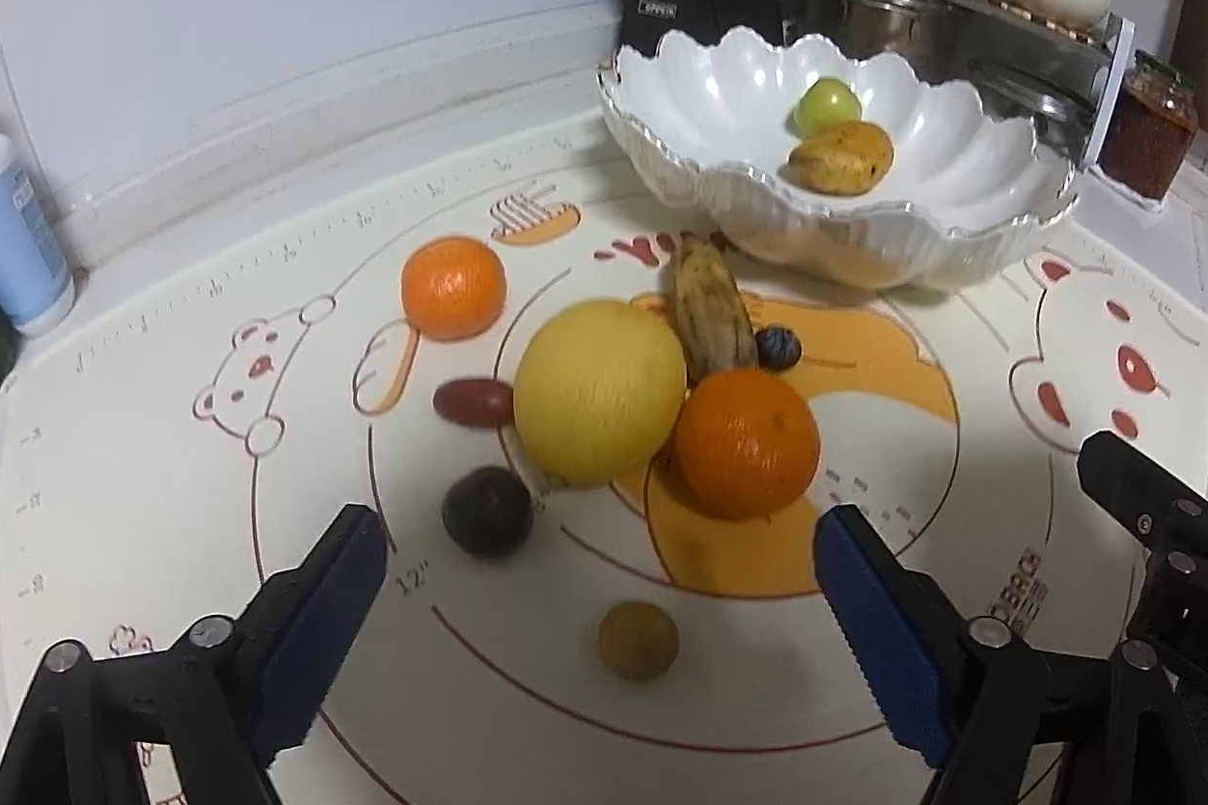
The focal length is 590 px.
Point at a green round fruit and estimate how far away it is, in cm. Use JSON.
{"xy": [828, 104], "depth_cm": 35.4}
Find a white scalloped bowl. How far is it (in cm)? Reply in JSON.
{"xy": [968, 196], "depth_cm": 32.4}
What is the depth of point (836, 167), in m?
0.31
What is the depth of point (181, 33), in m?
0.29
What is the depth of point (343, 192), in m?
0.35
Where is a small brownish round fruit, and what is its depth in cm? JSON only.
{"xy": [635, 640], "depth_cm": 14.3}
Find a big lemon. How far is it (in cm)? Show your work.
Location: (603, 374)
Edge pixels: (562, 480), (631, 307)
Apparent span = sqrt((631 - 562)^2 + (480 - 307)^2) = 186 px
Physical span ≈ 5.7 cm
Depth = focal length * physical span / apparent span = 590 * 5.7 / 186 = 18.1 cm
